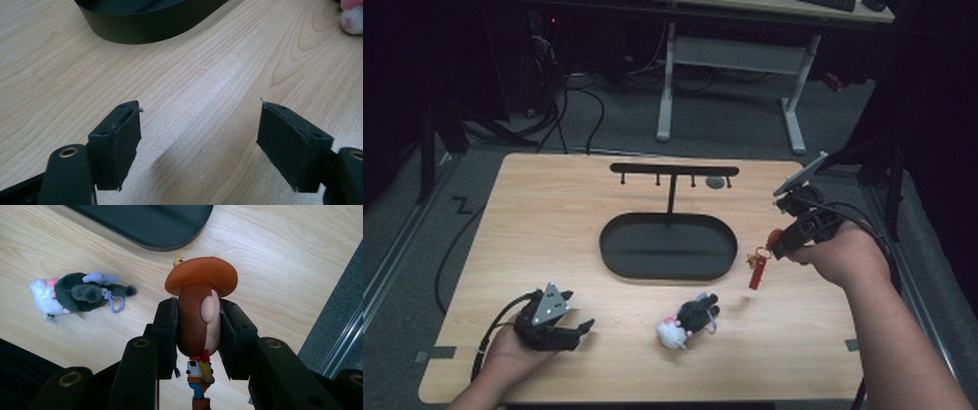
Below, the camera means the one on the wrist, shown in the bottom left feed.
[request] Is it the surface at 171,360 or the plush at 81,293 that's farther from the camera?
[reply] The plush at 81,293.
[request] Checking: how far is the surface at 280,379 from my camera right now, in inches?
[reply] Roughly 2.1in.
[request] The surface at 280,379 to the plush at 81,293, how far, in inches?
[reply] Roughly 8.3in.
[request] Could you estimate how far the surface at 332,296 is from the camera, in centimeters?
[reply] Roughly 95.8cm.
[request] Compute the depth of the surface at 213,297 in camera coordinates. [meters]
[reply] Roughly 0.092m.
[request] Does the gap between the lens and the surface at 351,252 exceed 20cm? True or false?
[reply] True.
